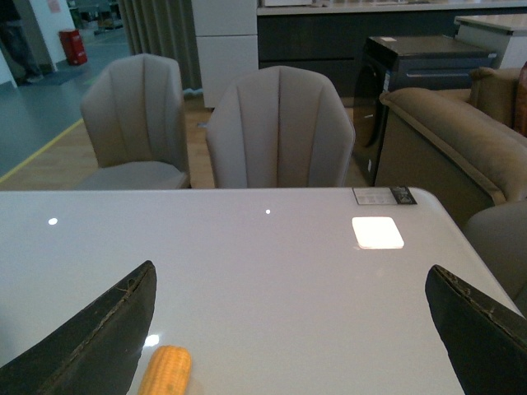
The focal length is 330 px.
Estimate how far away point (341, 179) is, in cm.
97.7
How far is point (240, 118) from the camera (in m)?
1.011
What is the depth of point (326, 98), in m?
0.978
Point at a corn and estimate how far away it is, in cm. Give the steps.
Pixel: (165, 370)
Opposite edges: (146, 370), (191, 370)
Span in the image = 191 - 146 = 45 px
Physical span ~ 5.3 cm
Depth = focal length * physical span / span in the image = 330 * 5.3 / 45 = 38.9 cm
